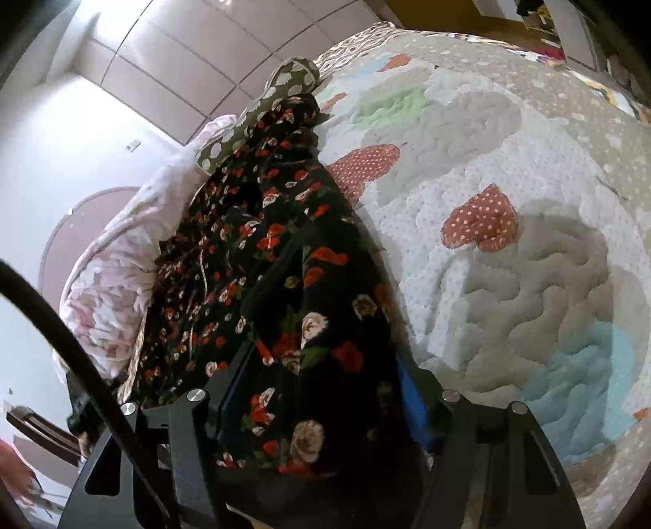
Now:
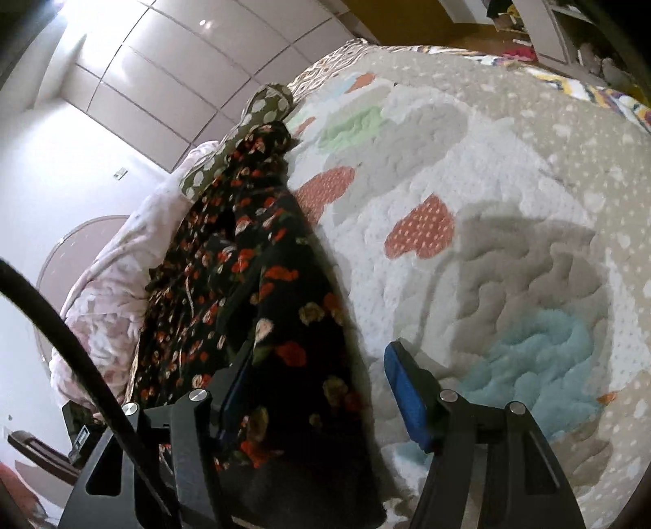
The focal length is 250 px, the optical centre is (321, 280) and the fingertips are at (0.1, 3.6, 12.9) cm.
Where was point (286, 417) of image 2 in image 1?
[339, 432]
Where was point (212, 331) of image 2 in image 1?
[230, 313]
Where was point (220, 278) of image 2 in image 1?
[242, 255]
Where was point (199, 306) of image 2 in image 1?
[213, 283]
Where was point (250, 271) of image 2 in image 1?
[284, 249]
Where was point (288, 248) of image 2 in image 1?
[333, 227]
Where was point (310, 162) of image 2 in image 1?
[344, 137]
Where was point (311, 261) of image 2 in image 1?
[358, 244]
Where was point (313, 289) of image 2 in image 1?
[365, 276]
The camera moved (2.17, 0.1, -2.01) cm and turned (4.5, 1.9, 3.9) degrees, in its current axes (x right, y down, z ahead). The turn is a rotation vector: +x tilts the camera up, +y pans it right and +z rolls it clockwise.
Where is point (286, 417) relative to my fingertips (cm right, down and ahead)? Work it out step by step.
Match in image 1: (339, 432)
Lens distortion: too large to triangulate
Depth ~ 9.0 cm
Right of the camera ~ -1.4 cm
Down from the camera ~ 5.5 cm
Offset = (right, down, depth) - fingertips = (-1.4, 5.5, 9.0) - (0.1, 3.6, 12.9) = (-1.5, 1.9, -3.9) cm
Between the fingers? maybe
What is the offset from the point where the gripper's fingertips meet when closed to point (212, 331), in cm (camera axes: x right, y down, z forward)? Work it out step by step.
Match in image 1: (230, 313)
Lens distortion: too large to triangulate
Depth ~ 22.8 cm
Right of the camera ~ -10.7 cm
Down from the camera ~ 5.1 cm
Offset = (right, down, depth) - fingertips = (-10.7, 5.1, 22.8) - (0.1, 3.6, 12.9) = (-10.8, 1.5, 9.9) cm
Between the fingers? no
